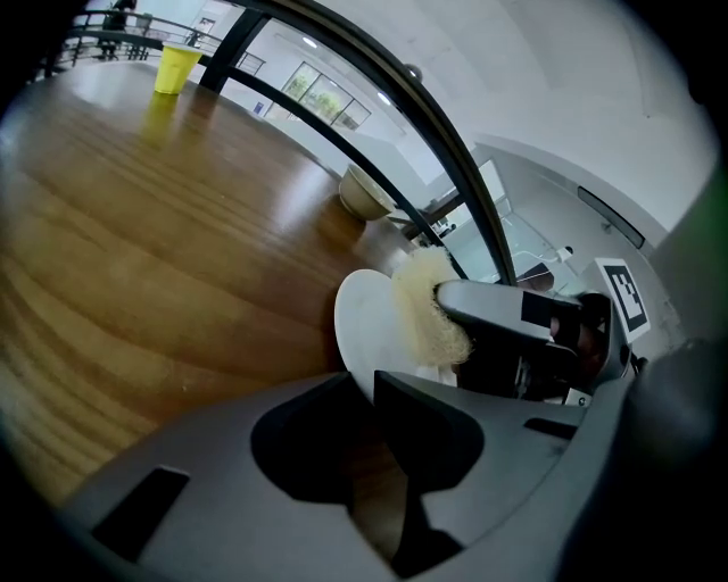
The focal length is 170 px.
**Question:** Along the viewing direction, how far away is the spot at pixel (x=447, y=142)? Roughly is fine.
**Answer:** That's 33 centimeters.

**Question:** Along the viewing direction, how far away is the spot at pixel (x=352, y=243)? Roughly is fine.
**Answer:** That's 22 centimeters.

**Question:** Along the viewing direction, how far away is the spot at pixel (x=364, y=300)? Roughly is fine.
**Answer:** That's 15 centimeters.

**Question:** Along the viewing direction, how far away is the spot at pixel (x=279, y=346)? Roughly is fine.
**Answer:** That's 9 centimeters.

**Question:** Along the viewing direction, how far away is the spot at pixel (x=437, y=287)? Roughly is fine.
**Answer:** That's 12 centimeters.

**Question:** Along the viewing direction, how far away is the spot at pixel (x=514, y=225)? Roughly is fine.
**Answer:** That's 291 centimeters.

